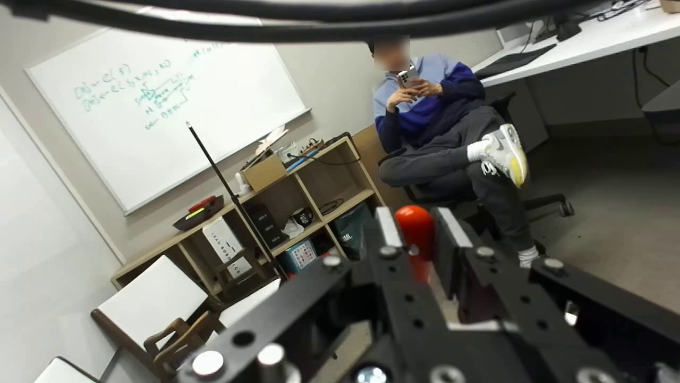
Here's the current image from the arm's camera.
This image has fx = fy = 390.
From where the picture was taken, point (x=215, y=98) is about 2.12 m away.
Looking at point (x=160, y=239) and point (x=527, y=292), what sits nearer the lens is point (x=527, y=292).
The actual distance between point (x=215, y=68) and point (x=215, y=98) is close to 0.16 m.
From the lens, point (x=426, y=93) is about 1.78 m away.
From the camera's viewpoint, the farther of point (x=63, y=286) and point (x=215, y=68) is point (x=215, y=68).
